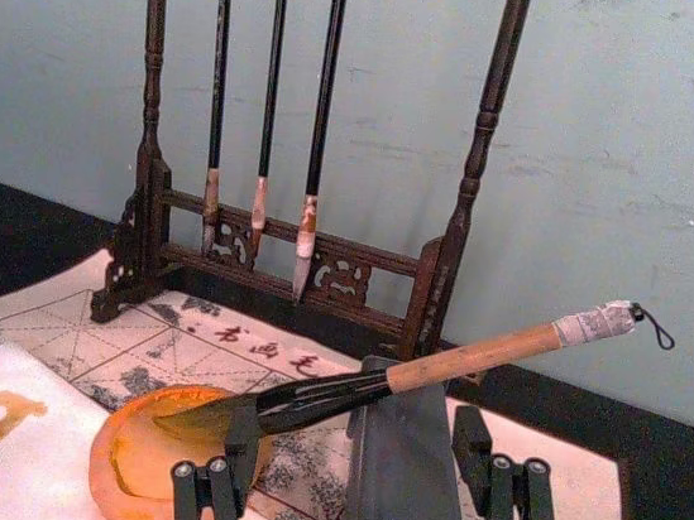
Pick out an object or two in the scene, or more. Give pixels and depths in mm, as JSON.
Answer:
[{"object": "grey block", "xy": [401, 449], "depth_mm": 224}]

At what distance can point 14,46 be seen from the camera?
0.604 metres

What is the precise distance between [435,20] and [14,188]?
60.4 centimetres

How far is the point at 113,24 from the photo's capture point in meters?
0.531

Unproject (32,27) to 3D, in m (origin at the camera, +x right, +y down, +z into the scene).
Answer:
(-0.377, -0.280, 0.583)

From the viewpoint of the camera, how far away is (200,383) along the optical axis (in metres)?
0.345

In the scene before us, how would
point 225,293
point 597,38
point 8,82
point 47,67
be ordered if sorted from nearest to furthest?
point 597,38 → point 225,293 → point 47,67 → point 8,82

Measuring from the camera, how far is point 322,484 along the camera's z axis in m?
0.275

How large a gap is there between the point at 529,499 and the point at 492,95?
226 mm

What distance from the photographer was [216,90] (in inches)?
13.34

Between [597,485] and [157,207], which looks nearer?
[597,485]

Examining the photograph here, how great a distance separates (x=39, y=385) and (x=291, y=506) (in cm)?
17.6

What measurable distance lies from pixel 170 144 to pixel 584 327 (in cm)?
47.2

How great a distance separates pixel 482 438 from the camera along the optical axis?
0.148m

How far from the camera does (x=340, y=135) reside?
45.7cm

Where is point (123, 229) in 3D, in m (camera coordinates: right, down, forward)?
(-0.179, -0.025, 0.392)

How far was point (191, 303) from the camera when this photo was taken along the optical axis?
0.443 m

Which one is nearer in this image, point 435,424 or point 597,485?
point 435,424
